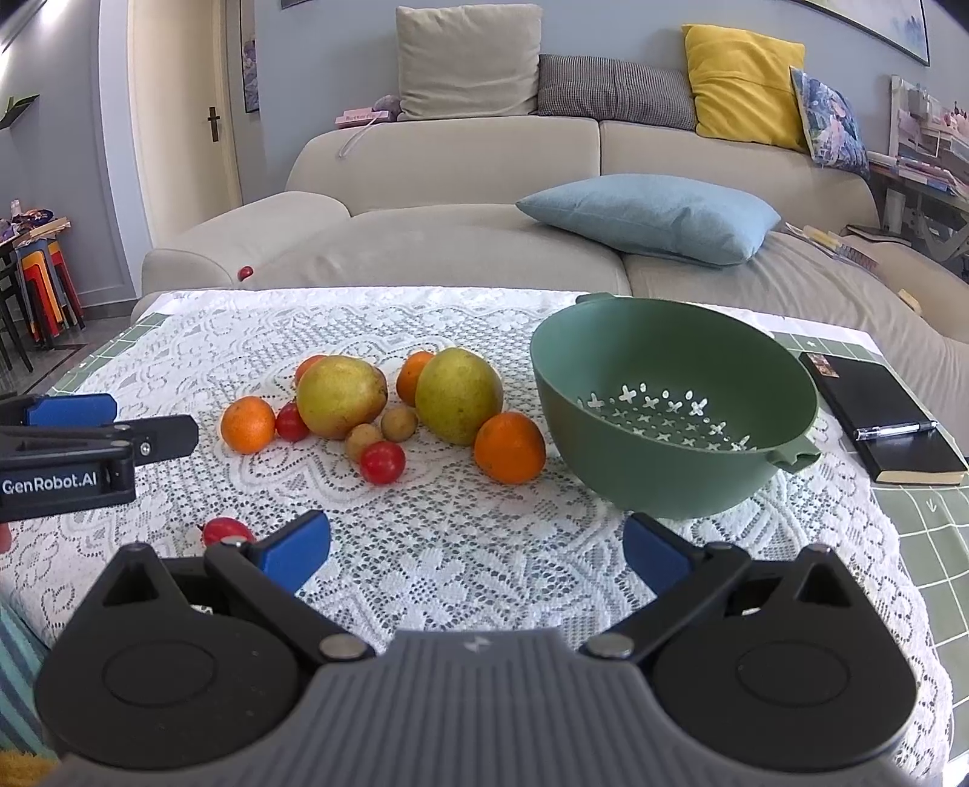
How far is the red fruit near (x=381, y=460) from where the picture was taken?
Answer:
around 29.6 cm
How far is the green colander from where the picture was taken?
Answer:
around 35.9 cm
How far is the black notebook near (x=863, y=395) from where the picture was taken?
Answer:
around 34.7 cm
What width must the gripper clear to close on the red fruit near (x=381, y=460)?
Answer:
around 3.1 cm
